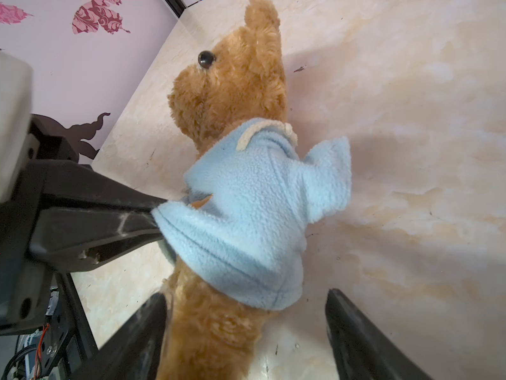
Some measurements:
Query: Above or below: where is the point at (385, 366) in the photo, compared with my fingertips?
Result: below
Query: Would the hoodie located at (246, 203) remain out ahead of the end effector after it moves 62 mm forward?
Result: no
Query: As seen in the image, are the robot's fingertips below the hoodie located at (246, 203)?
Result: yes
